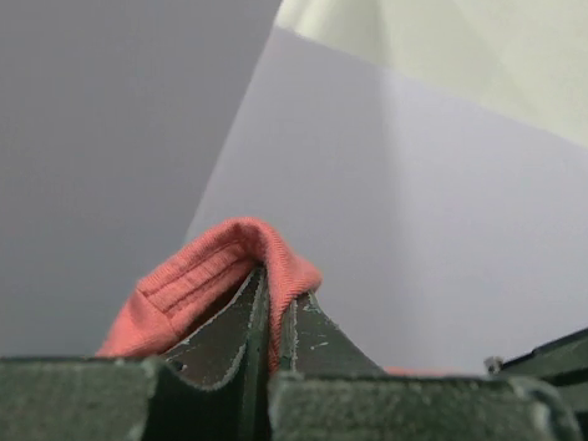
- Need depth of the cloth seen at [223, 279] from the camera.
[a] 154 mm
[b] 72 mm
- [a] 154 mm
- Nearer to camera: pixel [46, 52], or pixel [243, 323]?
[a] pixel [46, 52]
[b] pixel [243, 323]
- [b] pixel [243, 323]
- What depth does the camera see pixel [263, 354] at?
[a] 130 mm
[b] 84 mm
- [b] 84 mm
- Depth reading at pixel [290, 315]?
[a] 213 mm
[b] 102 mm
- [b] 102 mm
